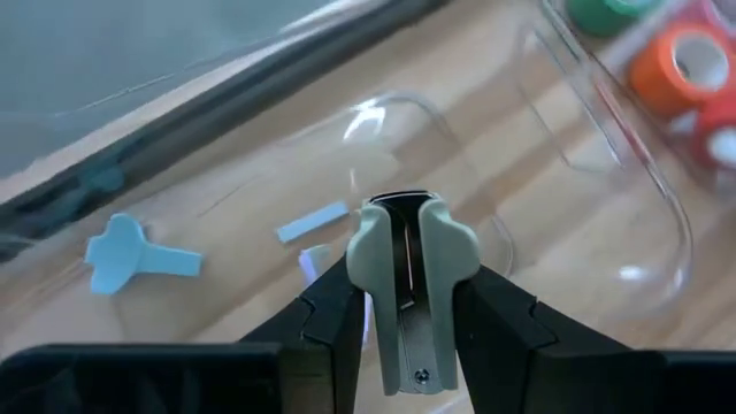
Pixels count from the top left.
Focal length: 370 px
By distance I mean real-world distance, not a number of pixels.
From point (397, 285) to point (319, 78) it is 0.198 m.
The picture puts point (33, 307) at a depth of 0.203 m.
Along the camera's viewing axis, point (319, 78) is 0.252 m out.
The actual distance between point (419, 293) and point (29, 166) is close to 0.250 m.
